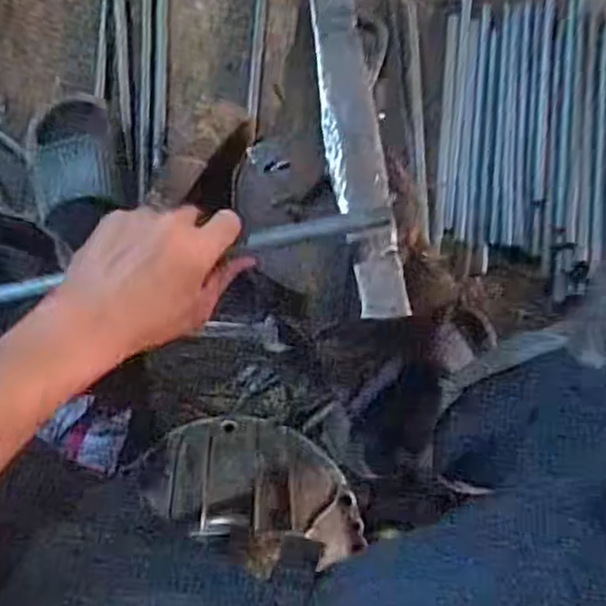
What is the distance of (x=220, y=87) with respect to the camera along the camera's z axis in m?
0.86

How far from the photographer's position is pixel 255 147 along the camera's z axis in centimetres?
68.1

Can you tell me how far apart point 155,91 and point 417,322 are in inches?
17.33

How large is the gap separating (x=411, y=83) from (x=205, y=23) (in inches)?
11.17

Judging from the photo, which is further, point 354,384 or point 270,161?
point 354,384

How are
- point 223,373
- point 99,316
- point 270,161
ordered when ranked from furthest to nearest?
1. point 223,373
2. point 270,161
3. point 99,316

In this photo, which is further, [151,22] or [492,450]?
[151,22]

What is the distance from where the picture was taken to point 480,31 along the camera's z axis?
911 millimetres

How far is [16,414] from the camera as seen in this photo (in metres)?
0.35

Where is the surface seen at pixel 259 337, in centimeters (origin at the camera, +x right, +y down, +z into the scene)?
(-5.6, 4.4, 85.3)

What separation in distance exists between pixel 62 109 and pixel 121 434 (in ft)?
1.29

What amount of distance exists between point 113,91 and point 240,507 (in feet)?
1.71

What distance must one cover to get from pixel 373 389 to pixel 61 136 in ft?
1.56

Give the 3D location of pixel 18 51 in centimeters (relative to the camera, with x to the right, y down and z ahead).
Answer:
(-35.7, -31.6, 82.3)

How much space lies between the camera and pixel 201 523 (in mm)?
678

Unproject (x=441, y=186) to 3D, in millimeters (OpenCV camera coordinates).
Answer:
(184, -155, 886)

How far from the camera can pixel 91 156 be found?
76.1 cm

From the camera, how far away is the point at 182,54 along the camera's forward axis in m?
0.85

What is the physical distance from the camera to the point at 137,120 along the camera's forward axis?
2.716 ft

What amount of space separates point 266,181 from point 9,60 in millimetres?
397

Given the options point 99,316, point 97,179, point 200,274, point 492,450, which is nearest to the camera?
point 99,316

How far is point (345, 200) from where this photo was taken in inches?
20.43

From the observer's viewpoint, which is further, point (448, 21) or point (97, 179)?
point (448, 21)
